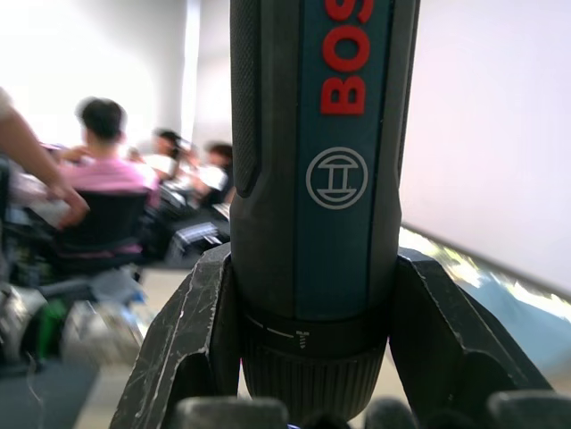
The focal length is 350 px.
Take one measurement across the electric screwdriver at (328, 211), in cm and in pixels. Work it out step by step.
True size ≈ 3.4 cm
Endpoints: (231, 211), (400, 211)
Size in pixels = 400 − 231 = 169 px
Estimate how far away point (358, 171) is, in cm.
6.4
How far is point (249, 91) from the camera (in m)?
0.063
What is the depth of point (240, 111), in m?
0.065
